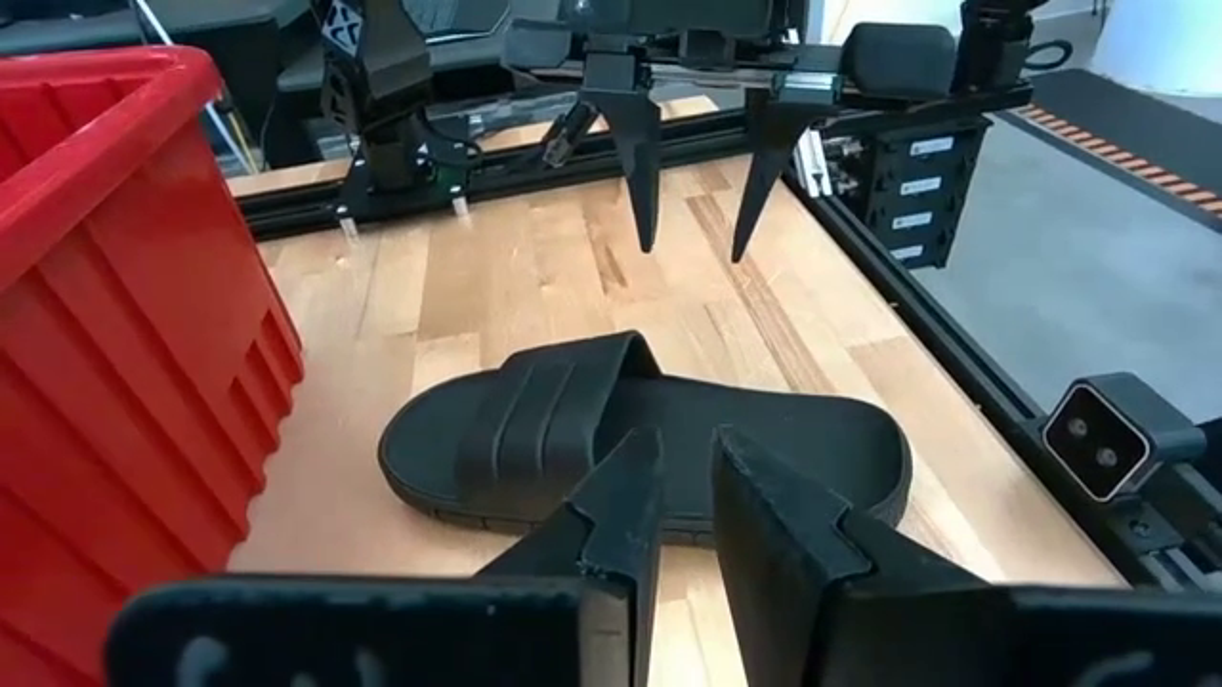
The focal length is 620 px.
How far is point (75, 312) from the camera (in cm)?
23.2
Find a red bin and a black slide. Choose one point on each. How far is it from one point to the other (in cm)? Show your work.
Red bin: pixel (149, 346), depth ~ 27.4 cm
Black slide: pixel (503, 436), depth ~ 29.2 cm
Gap across the image ~ 16.1 cm
Depth gap = 29.2 - 27.4 = 1.8 cm
Total distance = sqrt(gap across the image**2 + depth gap**2) = sqrt(16.1**2 + 1.8**2) = 16.2 cm
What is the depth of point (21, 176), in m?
0.214
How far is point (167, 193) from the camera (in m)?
0.297
